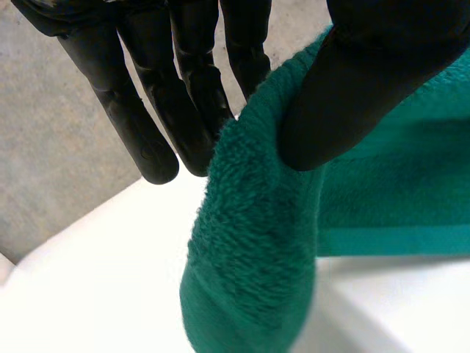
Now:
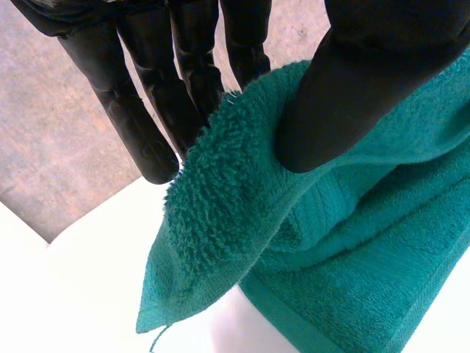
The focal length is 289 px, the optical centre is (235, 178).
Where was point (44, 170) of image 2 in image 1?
[12, 191]
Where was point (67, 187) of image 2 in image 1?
[37, 208]
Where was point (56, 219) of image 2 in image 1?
[23, 240]
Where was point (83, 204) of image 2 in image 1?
[53, 225]
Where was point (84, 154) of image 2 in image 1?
[54, 174]
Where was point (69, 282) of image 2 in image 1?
[25, 309]
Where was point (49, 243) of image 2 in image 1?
[16, 264]
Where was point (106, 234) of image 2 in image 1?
[71, 257]
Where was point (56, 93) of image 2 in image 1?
[26, 114]
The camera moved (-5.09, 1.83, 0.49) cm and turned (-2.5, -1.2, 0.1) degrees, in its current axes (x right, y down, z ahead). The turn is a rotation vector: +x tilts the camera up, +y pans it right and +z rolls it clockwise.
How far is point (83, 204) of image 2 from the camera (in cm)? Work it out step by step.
Match in image 1: (53, 225)
Lens distortion: small
Without the rotation = (53, 225) rotated by (2.5, 1.2, -0.1) degrees = (62, 212)
Parallax in x = 62 − 83 = -21 px
Pixels from centre = 62 − 235 = -173 px
Depth = (focal length × move right − pixels from centre × move ahead) / parallax = (289 × (-5.09) − (-173) × 0.49) / (-21) = (-1471.01 − (-84.77)) / (-21) = -1386.24 / (-21) = 66.0 cm
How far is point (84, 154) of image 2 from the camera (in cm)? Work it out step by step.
Match in image 1: (54, 174)
Lens distortion: small
Without the rotation = (54, 174) rotated by (2.5, 1.2, -0.1) degrees = (62, 162)
Parallax in x = 62 − 84 = -22 px
Pixels from centre = 62 − 235 = -173 px
Depth = (focal length × move right − pixels from centre × move ahead) / parallax = (289 × (-5.09) − (-173) × 0.49) / (-22) = (-1471.01 − (-84.77)) / (-22) = -1386.24 / (-22) = 63.0 cm
